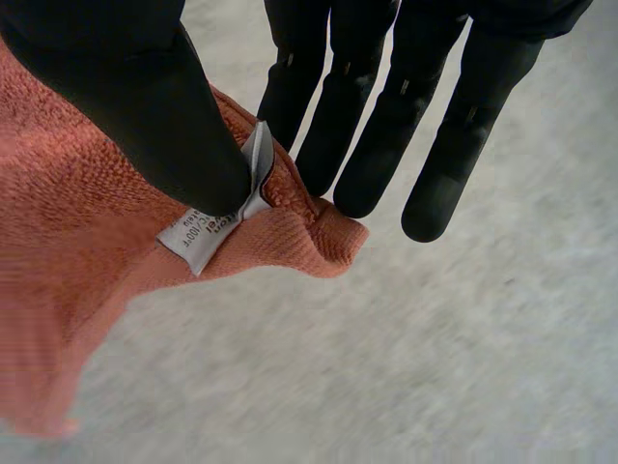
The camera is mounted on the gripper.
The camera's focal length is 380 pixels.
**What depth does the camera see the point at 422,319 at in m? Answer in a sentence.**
The camera is separated from the point at 422,319 by 0.63 meters.

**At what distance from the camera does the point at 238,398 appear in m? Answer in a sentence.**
The point at 238,398 sits 0.53 meters from the camera.

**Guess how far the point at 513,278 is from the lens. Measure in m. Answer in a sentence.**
The z-distance from the camera to the point at 513,278 is 0.70 meters.

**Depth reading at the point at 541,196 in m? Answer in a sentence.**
The distance between the lens and the point at 541,196 is 0.74 meters.

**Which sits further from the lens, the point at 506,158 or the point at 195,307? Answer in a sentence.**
Out of the point at 195,307 and the point at 506,158, the one further from the camera is the point at 506,158.

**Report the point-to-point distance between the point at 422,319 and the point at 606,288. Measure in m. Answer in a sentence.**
The real-world distance between the point at 422,319 and the point at 606,288 is approximately 0.43 meters.

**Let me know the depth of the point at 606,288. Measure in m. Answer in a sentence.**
The camera is separated from the point at 606,288 by 0.76 meters.

